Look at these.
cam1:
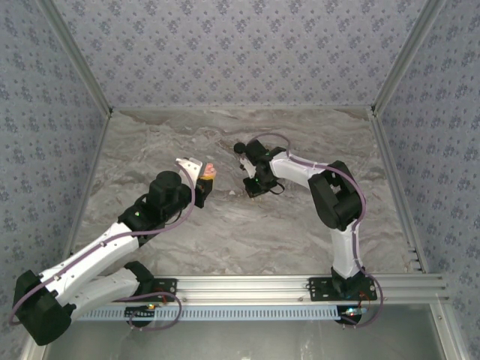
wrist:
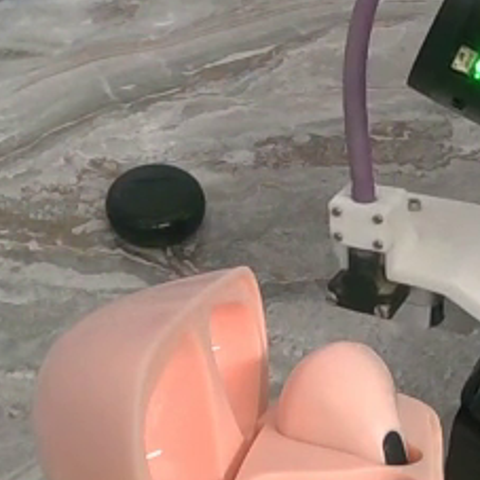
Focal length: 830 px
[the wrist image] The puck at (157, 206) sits 0.405m from the camera.
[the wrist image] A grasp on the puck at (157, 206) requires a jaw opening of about 0.048m.
